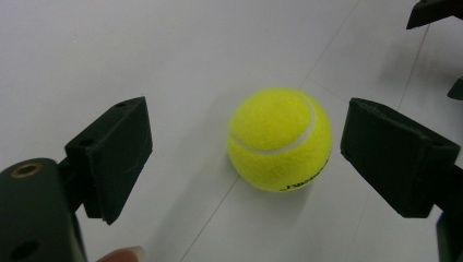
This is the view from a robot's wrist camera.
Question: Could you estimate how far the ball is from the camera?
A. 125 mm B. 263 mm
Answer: A

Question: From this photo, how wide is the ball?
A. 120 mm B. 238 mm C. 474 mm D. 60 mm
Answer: D

